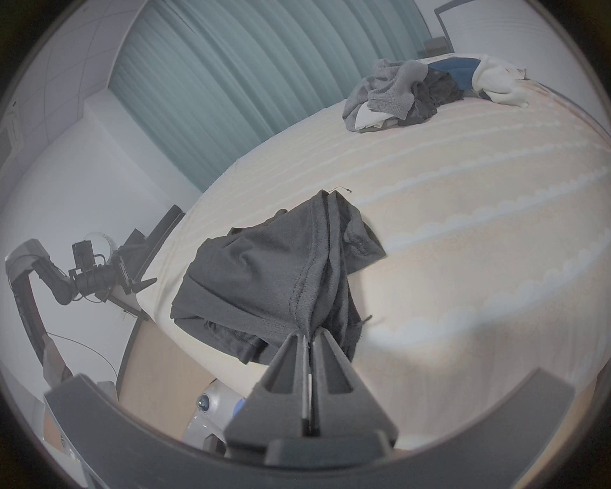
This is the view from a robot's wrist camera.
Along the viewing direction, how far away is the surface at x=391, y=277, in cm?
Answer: 11.7 cm.
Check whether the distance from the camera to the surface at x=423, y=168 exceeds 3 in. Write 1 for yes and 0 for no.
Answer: 1
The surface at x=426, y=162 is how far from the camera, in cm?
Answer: Close to 16.8 cm.
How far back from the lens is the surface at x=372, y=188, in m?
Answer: Depth: 0.191 m.
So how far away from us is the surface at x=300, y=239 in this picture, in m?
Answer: The camera is 0.154 m from the surface at x=300, y=239.
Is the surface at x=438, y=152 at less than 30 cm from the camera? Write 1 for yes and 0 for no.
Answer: 1
